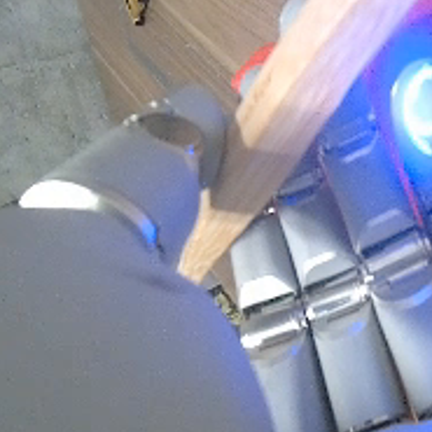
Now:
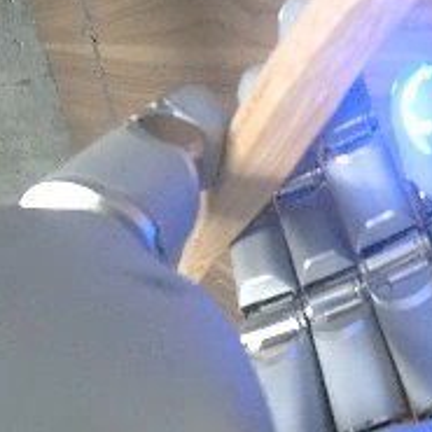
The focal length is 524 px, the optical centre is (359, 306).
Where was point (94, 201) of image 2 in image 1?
on the gripper
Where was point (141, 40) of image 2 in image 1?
out of view
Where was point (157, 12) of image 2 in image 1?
out of view
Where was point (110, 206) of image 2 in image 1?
on the gripper
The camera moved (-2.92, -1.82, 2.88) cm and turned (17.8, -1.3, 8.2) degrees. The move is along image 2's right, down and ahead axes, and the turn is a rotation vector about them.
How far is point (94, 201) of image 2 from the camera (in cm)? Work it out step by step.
Same point in image 1: it moves with the camera, so can't triangulate
Depth ≈ 7.3 cm
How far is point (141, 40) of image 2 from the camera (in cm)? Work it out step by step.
Same point in image 1: out of view, so can't triangulate
Depth ≈ 46.0 cm
